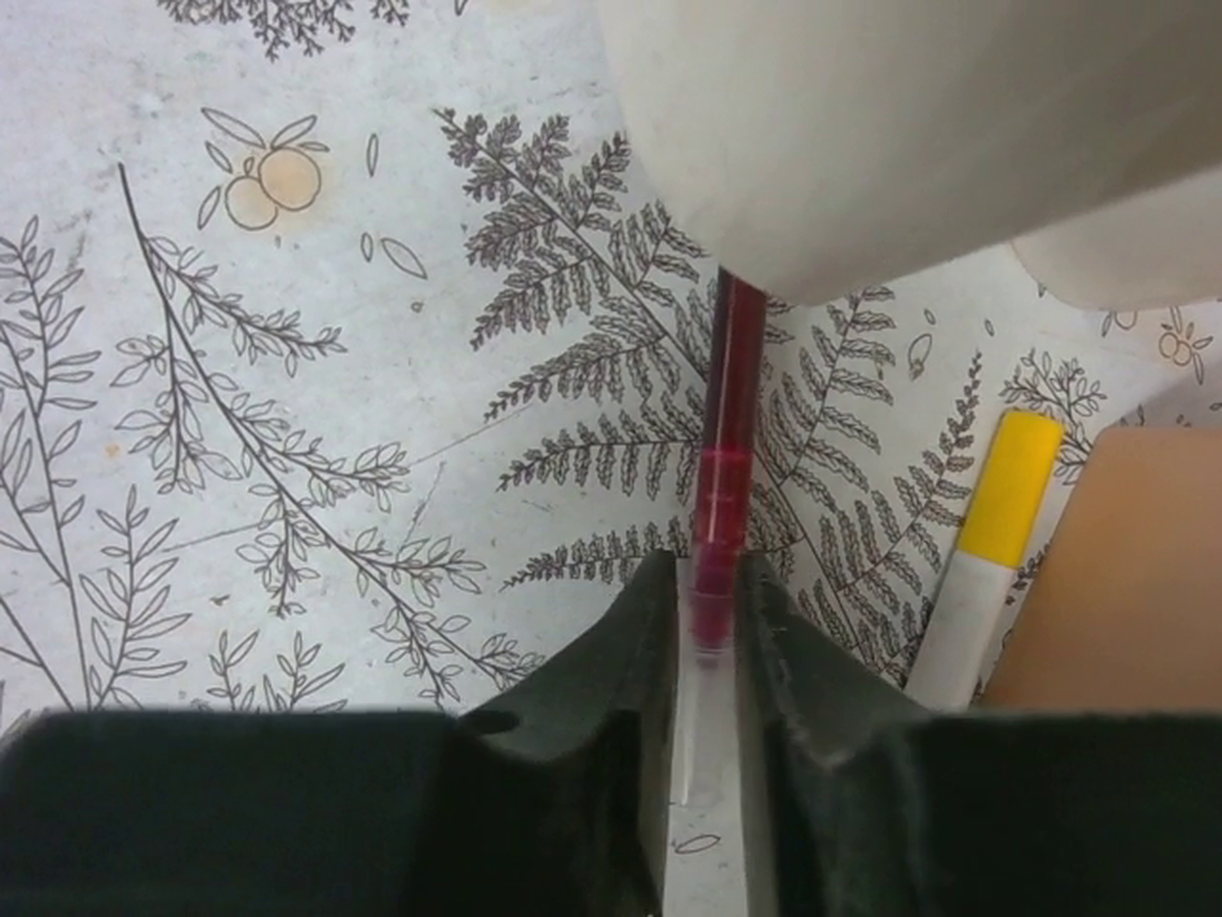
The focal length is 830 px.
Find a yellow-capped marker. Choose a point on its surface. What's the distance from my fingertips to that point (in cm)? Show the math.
Where the fingertips would meet: pixel (705, 570), depth ≈ 14.9 cm
Yellow-capped marker: pixel (1020, 459), depth ≈ 16.3 cm
Ahead = object depth − fingertip depth = 16.3 − 14.9 = 1.4 cm
Right of the fingertips ≈ 6.2 cm
Down from the fingertips ≈ -2.0 cm
Straight-line distance = √(ahead² + right² + down²) = √(1.4² + 6.2² + (-2.0)²) = 6.7 cm
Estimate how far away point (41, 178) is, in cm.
13.0
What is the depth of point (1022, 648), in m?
0.167
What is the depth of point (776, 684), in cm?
8.5
